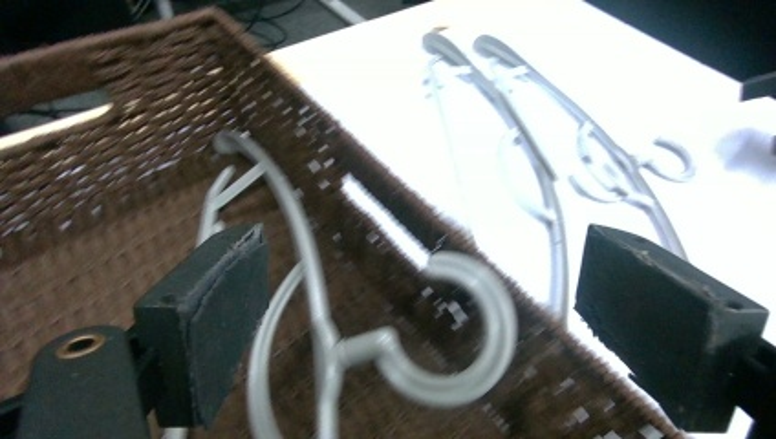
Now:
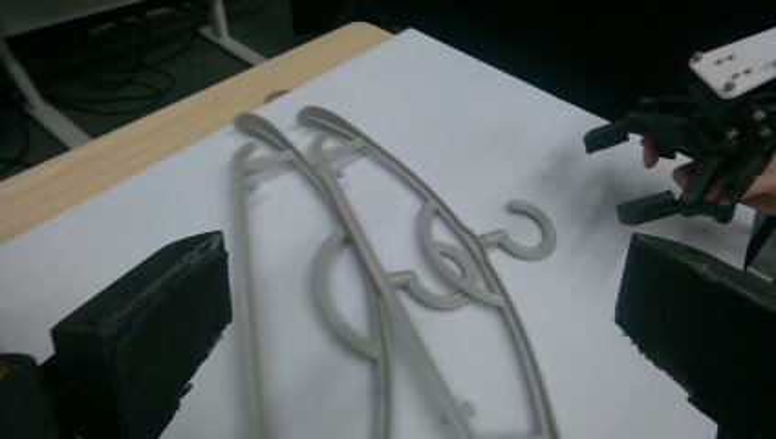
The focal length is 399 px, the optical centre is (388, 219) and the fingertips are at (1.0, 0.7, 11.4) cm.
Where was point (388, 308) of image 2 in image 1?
[559, 189]
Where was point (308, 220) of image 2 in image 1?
[487, 120]
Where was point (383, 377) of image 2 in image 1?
[559, 232]
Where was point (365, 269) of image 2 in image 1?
[537, 160]
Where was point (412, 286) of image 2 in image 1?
[575, 180]
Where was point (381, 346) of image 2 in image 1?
[556, 213]
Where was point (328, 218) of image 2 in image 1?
[504, 121]
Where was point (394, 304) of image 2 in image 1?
[564, 187]
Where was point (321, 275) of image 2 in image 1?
[504, 157]
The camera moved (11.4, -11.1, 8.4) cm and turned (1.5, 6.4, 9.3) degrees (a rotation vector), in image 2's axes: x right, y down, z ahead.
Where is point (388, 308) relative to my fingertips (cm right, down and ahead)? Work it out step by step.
Same point in image 1: (559, 189)
Lens distortion: small
Without the rotation = (559, 189) rotated by (-1.5, -6.4, -9.3) degrees = (502, 178)
Shift in y = 178 - 308 = -130 px
Pixels from centre = 178 - 219 = -41 px
Depth = (focal length * move down - pixels from centre * move ahead) / shift = (399 * (-11.1) - (-41) * 8.4) / (-130) = (-4428.9 - (-344.4)) / (-130) = -4084.5 / (-130) = 31.4 cm
Right of the camera = (x - centre x) * depth / focal length = (388 - 388) * 31.4 / 399 = 0.0 cm
Down from the camera = (y - centre y) * depth / focal length = (308 - 219) * 31.4 / 399 = 7.0 cm
Offset = (right, down, depth) - fingertips = (0.0, 7.0, 31.4) - (1.0, 0.7, 11.4) = (-1.0, 6.3, 20.0) cm
Is that point where the fingertips would close? no
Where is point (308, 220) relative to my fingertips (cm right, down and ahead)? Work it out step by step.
Same point in image 1: (487, 120)
Lens distortion: small
Without the rotation = (487, 120) rotated by (-1.5, -6.4, -9.3) degrees = (425, 122)
Shift in x = 425 - 308 = 117 px
Pixels from centre = 425 - 388 = 37 px
Depth = (focal length * move right - pixels from centre * move ahead) / shift = (399 * 11.4 - 37 * 8.4) / 117 = (4548.6 - 310.8) / 117 = 4237.8 / 117 = 36.2 cm
Right of the camera = (x - centre x) * depth / focal length = (308 - 388) * 36.2 / 399 = -7.3 cm
Down from the camera = (y - centre y) * depth / focal length = (220 - 219) * 36.2 / 399 = 0.1 cm
Offset = (right, down, depth) - fingertips = (-7.3, 0.1, 36.2) - (1.0, 0.7, 11.4) = (-8.3, -0.6, 24.8) cm
Is that point where the fingertips would close? no
